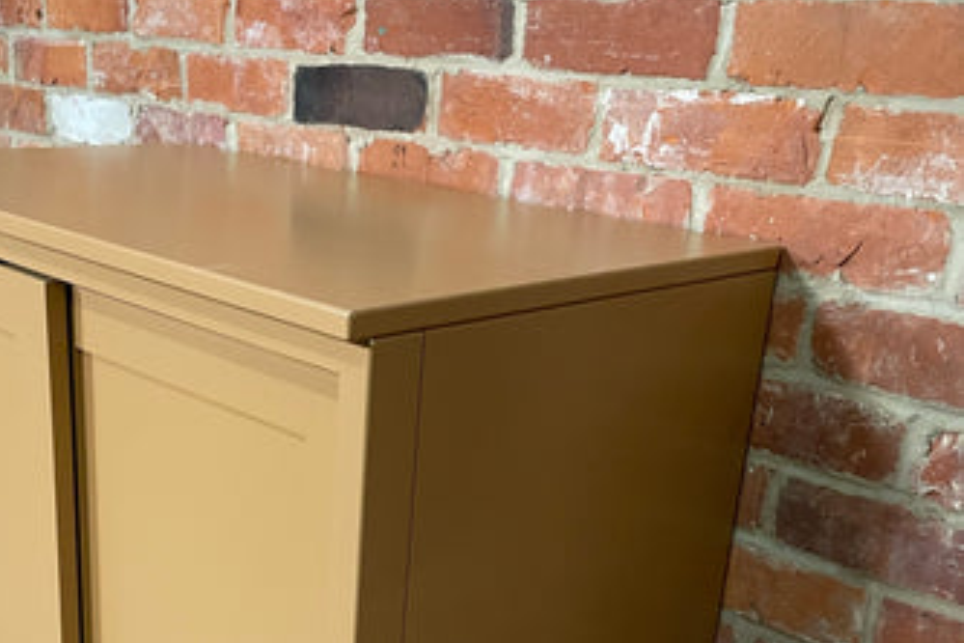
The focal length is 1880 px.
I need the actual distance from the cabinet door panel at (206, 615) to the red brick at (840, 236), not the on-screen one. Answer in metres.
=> 0.54 m
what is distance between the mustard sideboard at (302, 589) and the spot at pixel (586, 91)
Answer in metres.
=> 0.49 m
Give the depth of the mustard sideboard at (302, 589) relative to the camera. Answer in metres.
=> 1.31 m
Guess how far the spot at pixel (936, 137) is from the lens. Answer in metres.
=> 1.30 m
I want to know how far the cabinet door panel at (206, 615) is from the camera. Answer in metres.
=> 1.41 m
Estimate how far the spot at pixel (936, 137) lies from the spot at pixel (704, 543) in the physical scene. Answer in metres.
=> 0.35 m
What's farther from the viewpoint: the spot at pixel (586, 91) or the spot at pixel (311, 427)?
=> the spot at pixel (586, 91)
